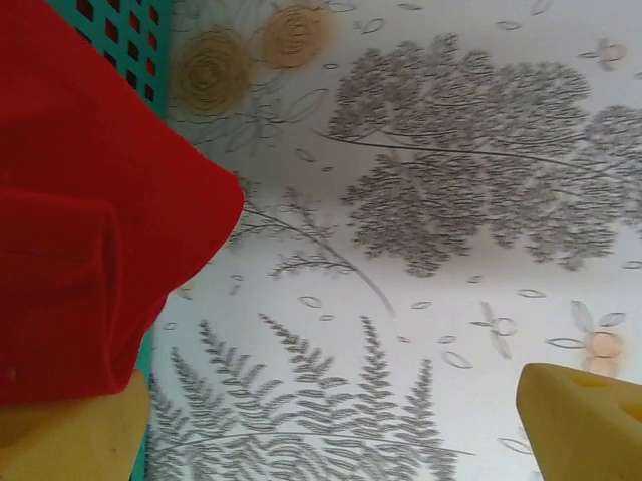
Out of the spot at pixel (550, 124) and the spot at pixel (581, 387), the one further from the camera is the spot at pixel (550, 124).
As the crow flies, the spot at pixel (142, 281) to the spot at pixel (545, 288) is 12.8 cm.
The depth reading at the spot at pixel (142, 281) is 7.8 cm.
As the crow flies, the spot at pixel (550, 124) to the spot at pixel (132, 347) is 14.6 cm.
